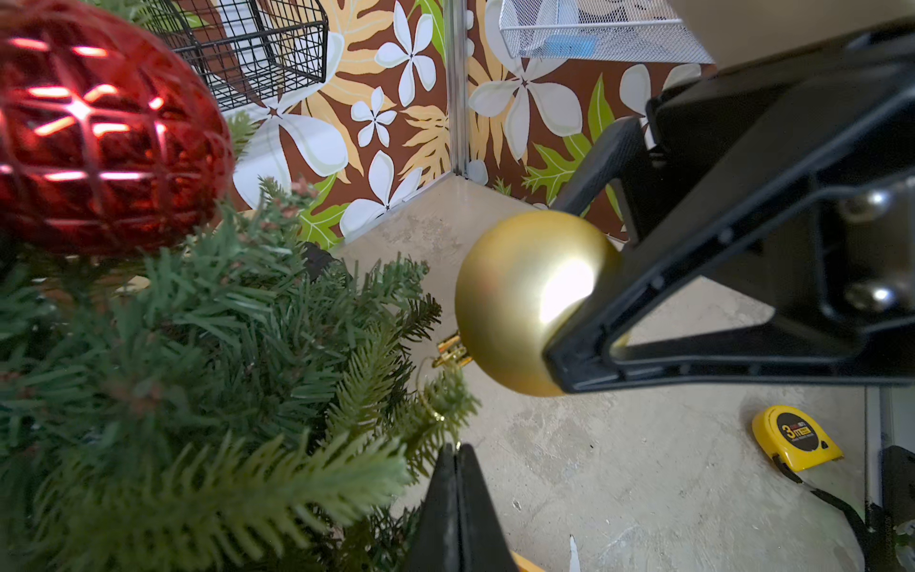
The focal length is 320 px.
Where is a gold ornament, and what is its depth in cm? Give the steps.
Position in the image: (515, 302)
Edges: (492, 378), (561, 213)
Size in the image = sqrt((561 - 492)^2 + (378 - 213)^2) = 179 px
Physical size ≈ 5.2 cm
Distance = focal length * physical size / size in the image = 320 * 5.2 / 179 = 9.3 cm
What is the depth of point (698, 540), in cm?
28.8
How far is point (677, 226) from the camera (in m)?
0.07
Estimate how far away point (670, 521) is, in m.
0.30
